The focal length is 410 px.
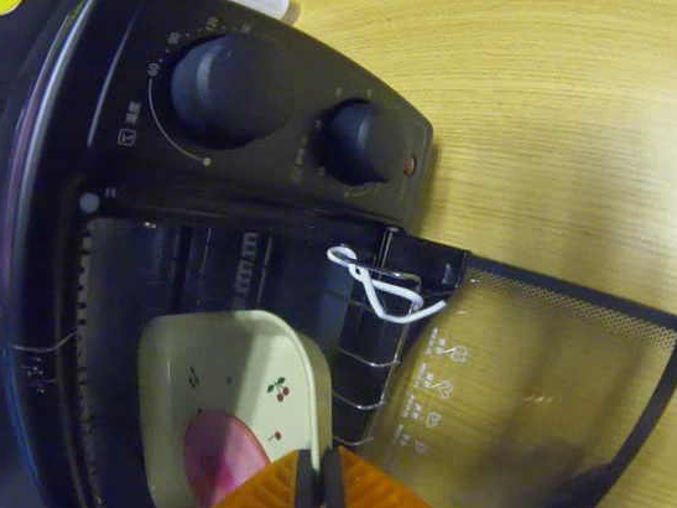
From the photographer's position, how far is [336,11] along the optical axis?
289 millimetres

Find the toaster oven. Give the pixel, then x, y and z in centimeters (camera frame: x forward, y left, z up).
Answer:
(206,203), at (11.3, 3.8, 1.7)

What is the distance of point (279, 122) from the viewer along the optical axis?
0.11 m

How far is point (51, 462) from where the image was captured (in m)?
0.09

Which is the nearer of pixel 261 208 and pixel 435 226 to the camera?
pixel 261 208

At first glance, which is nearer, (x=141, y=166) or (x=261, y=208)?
(x=141, y=166)

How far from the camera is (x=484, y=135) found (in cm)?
20.5

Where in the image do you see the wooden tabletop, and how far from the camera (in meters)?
(626,104), 0.150 meters

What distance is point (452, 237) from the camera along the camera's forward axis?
0.697ft

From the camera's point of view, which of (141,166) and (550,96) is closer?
(141,166)

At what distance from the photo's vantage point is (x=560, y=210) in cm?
17.6

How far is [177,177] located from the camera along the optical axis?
10.1 cm

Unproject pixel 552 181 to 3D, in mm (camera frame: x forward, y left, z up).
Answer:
(179, -106, 43)

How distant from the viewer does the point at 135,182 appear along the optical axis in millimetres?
92

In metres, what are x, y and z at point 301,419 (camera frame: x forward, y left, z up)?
(0.154, 0.015, -0.078)

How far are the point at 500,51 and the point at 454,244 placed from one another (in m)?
0.14

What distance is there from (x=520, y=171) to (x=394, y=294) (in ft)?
0.34

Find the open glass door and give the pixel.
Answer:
(540,389)

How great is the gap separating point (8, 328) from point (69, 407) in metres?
0.03

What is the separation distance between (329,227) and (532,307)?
10.7cm
